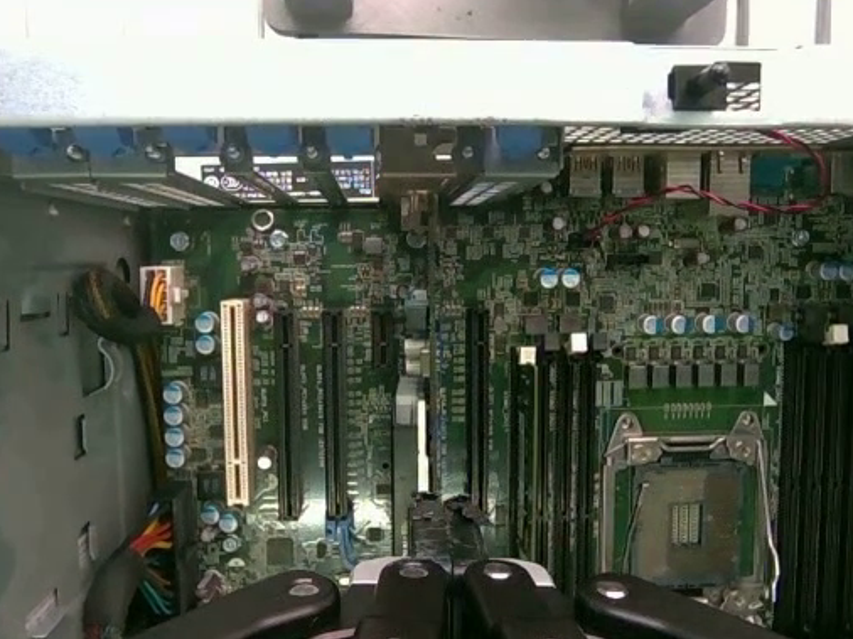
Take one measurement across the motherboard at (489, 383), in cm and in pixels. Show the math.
Real size ≈ 28.1 cm
Endpoints: (163, 375), (800, 391)
Size in pixels = √((800 − 163)² + (391 − 375)²) = 637 px
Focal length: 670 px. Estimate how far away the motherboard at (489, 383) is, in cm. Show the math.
Distance = focal length × real size / size in pixels = 670 × 28.1 / 637 = 29.6 cm
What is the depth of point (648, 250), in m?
0.288
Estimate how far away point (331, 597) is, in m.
0.101
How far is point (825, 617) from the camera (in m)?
0.304
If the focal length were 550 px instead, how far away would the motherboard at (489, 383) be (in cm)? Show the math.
Distance = focal length × real size / size in pixels = 550 × 28.1 / 637 = 24.3 cm
